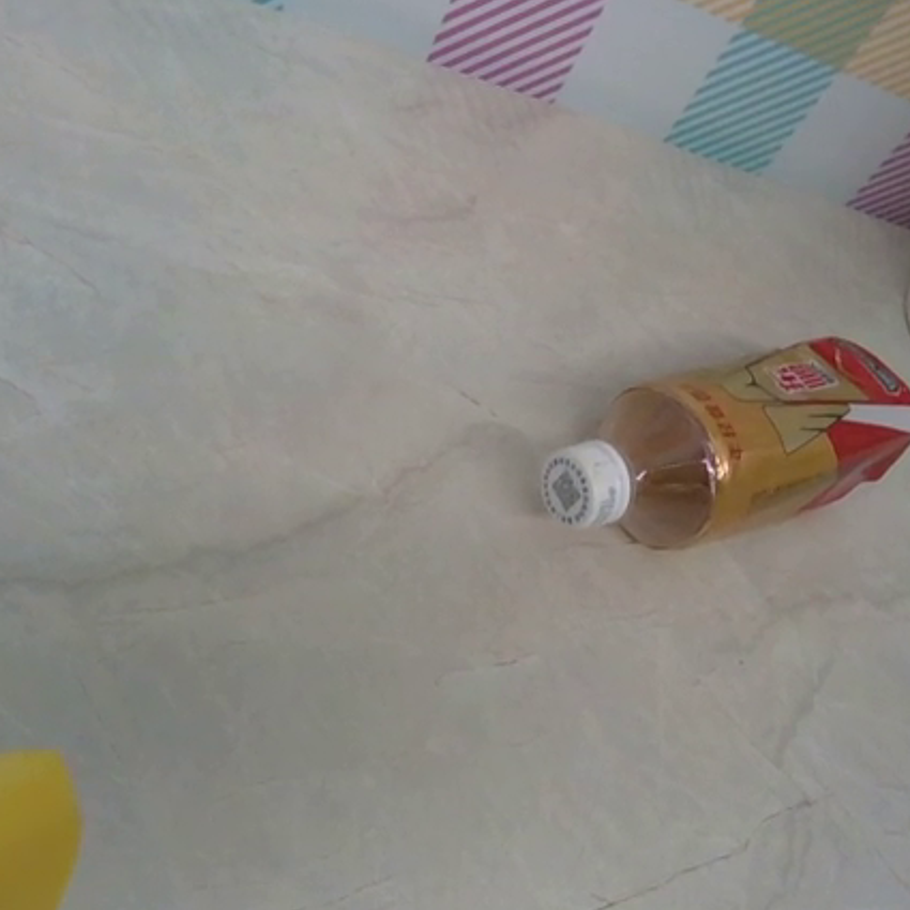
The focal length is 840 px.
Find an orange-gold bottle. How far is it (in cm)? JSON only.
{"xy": [718, 452], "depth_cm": 29.6}
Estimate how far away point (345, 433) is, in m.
0.310
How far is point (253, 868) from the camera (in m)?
0.217
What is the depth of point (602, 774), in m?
0.276
